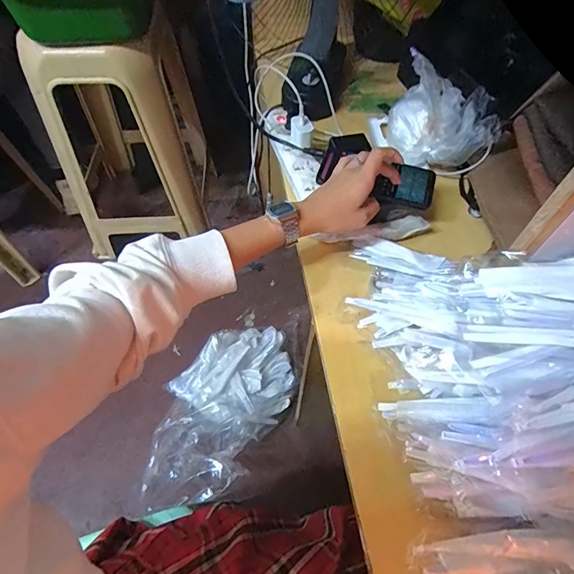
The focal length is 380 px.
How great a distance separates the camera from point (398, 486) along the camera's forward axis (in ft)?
1.190

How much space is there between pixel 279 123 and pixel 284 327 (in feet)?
1.926

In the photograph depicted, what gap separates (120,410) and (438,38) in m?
1.101

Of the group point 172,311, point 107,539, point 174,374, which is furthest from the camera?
point 174,374

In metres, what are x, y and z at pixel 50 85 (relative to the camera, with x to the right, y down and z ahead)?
(-0.478, -0.408, 0.769)

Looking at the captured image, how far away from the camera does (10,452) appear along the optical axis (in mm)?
198

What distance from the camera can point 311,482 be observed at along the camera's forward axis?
0.859m

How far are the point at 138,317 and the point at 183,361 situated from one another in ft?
2.485

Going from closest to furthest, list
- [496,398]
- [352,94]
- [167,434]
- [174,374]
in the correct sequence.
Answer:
[496,398] → [352,94] → [167,434] → [174,374]

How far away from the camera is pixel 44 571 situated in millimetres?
200

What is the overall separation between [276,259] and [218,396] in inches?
18.26

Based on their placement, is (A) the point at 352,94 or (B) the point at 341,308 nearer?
(B) the point at 341,308

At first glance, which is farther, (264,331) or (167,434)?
(264,331)

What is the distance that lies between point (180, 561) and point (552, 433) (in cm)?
37.4

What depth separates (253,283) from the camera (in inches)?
45.86

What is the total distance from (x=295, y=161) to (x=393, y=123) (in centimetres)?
17.1

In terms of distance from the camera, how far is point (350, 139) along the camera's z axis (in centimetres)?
59.9

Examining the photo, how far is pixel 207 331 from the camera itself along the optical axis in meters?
1.071

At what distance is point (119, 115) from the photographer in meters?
1.120

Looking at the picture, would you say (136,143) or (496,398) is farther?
(136,143)

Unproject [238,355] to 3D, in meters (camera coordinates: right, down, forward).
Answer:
(-0.125, 0.176, 0.974)

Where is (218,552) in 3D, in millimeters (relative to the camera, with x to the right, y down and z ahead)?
(-76, 295, 422)

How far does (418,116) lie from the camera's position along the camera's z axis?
1.892 ft
